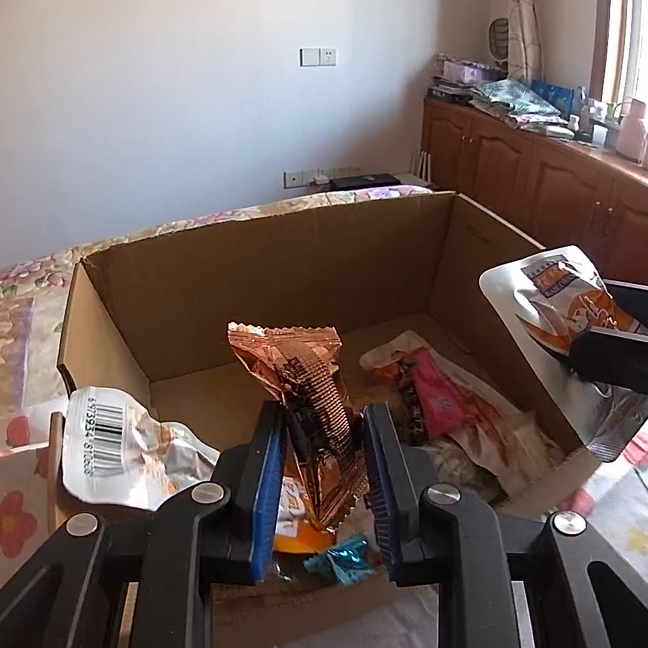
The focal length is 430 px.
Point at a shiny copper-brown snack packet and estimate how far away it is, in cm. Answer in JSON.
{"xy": [292, 361], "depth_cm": 11.6}
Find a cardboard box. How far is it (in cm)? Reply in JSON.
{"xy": [371, 270], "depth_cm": 31.6}
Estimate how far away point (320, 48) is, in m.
1.33
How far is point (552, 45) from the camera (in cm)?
120.0
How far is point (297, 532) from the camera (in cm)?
17.4
